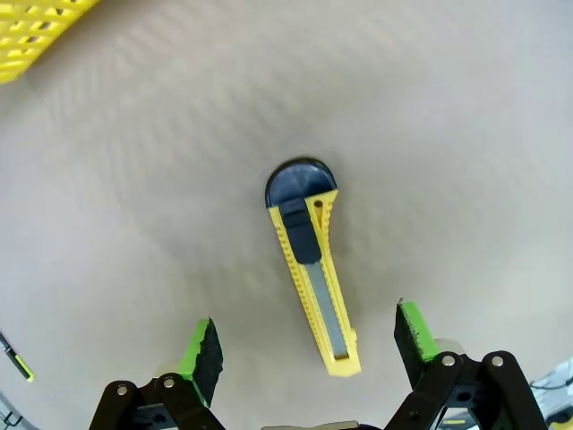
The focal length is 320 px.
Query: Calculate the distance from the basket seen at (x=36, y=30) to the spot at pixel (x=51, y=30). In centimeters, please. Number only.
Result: 1.2
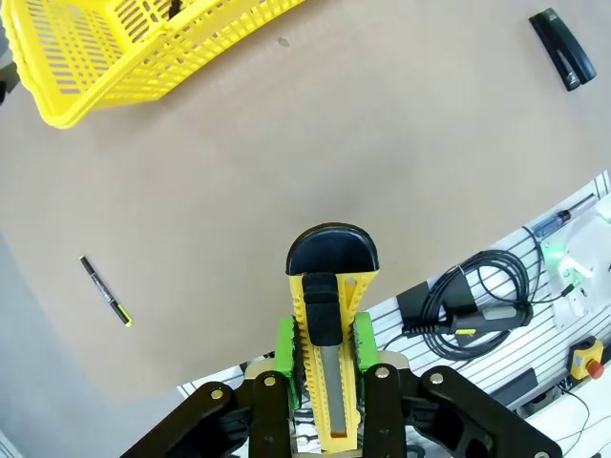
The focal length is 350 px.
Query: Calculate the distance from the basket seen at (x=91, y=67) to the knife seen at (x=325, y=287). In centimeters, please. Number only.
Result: 36.6
